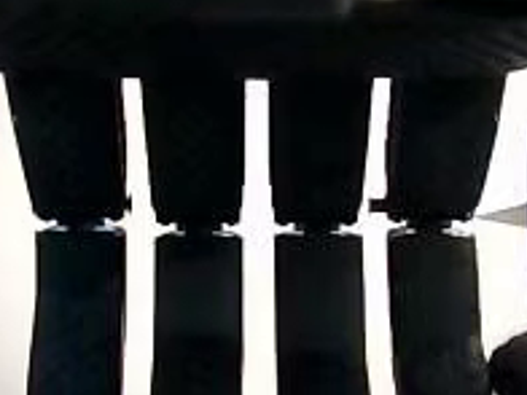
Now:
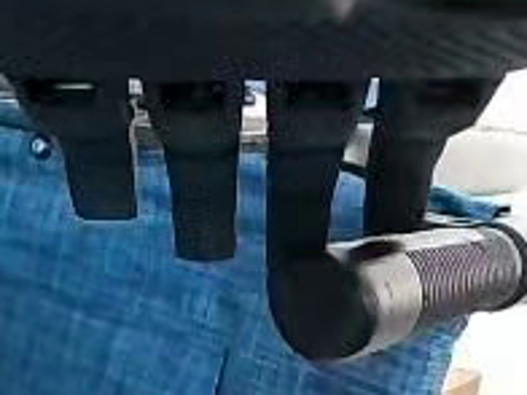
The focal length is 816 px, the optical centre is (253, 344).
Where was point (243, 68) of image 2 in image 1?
on the gripper
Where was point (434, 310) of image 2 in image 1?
moved
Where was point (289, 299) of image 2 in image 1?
moved
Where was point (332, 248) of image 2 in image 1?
moved
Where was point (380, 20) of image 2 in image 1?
on the gripper
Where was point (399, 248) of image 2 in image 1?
moved
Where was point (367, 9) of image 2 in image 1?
on the gripper
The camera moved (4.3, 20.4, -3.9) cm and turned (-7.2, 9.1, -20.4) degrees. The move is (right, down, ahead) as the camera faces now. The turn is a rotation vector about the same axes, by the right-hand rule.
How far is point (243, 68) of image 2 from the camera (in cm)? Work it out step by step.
In image 1: it moves with the camera, so can't triangulate
Depth ≈ 8.3 cm
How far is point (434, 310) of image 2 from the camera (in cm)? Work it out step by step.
In image 1: it moved, so can't triangulate
Depth ≈ 14.0 cm
